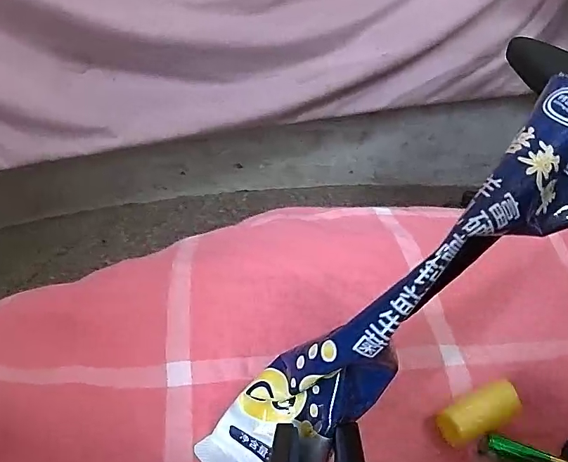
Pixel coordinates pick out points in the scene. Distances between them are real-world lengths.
What is the distance between the spot at (460,448) and the spot at (486,403), measured point to point?
0.019 meters
Let me know the depth of the spot at (446,7).
0.773 meters
Where along the depth axis is the spot at (450,19), counting from the camera?
0.785 meters
Going by depth from the camera, is the spot at (177,194) the nearer one relative to the spot at (376,318)? (yes/no)
No
Please tell me the depth of the spot at (486,403) as seen from the camera.
0.129 meters
